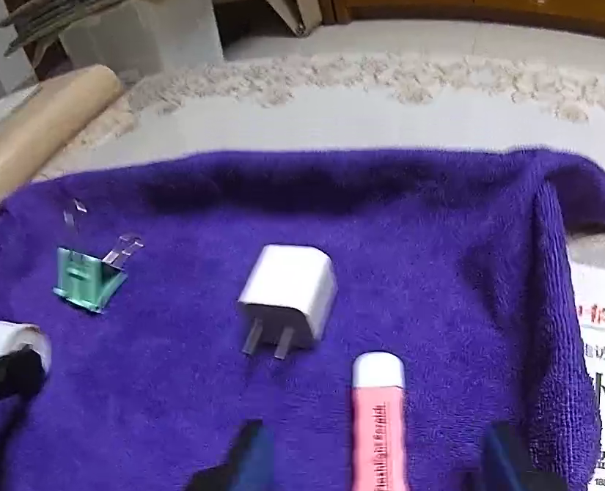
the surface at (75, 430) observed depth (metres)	0.17
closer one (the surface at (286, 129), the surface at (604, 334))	surface at (604, 334)
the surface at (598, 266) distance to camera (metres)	0.17
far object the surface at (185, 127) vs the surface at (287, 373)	surface at (185, 127)
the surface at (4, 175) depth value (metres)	0.37
